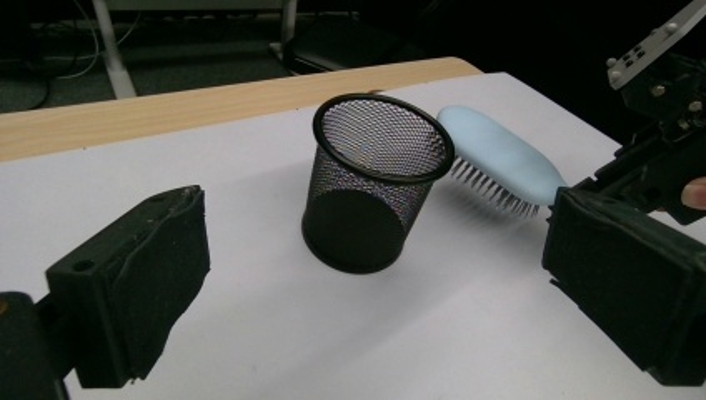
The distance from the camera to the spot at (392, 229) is 237mm.
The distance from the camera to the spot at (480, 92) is 524mm.
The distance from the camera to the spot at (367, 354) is 224mm.
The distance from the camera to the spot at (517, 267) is 303mm.
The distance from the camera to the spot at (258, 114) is 412mm.
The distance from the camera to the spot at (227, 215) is 276mm.
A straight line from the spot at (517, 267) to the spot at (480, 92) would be 312mm long.
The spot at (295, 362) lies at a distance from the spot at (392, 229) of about 100mm.
